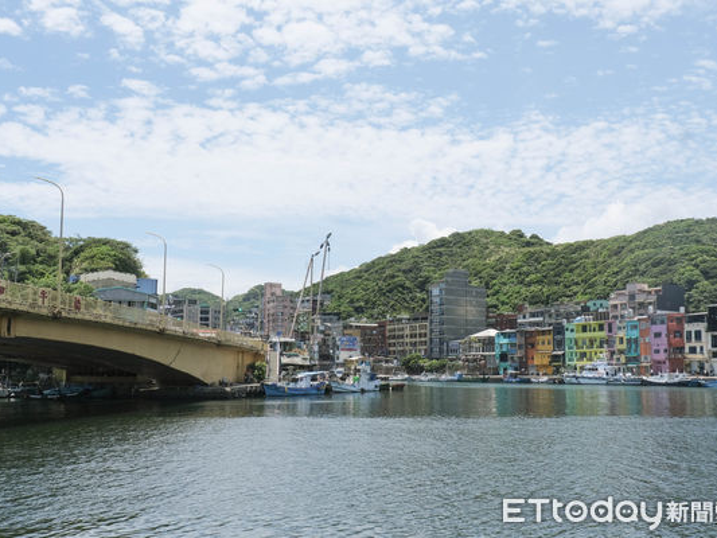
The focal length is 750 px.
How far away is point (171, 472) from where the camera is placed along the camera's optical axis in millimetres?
33906

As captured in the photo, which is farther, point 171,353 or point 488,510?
point 171,353

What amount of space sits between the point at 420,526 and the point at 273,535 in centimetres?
490

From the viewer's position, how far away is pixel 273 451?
41324mm

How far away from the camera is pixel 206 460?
123 feet

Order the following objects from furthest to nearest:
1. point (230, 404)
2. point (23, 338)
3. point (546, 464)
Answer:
point (230, 404)
point (23, 338)
point (546, 464)

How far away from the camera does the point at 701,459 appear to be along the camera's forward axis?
39.4m

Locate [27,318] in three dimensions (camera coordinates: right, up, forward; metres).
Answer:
(-23.08, -3.43, 51.76)

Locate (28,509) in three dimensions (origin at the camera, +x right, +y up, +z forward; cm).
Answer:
(-1162, -847, 2617)

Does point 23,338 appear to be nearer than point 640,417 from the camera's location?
Yes

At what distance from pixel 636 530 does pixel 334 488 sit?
11.7 m

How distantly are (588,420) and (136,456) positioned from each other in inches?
1521

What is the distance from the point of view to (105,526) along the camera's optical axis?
24021 mm

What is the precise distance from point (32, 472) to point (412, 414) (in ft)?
131

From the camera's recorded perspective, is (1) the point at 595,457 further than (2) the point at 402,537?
Yes

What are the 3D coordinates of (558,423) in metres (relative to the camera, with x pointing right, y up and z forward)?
(15.87, -12.20, 59.59)

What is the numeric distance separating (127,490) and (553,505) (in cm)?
1664

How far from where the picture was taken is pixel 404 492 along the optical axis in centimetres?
3007

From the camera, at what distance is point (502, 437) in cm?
4869

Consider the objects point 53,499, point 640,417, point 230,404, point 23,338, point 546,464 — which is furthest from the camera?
point 230,404

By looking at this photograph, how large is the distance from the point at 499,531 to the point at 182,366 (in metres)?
57.0

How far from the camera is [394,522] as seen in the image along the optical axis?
25293 millimetres

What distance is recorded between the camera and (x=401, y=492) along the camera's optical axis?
3007 cm
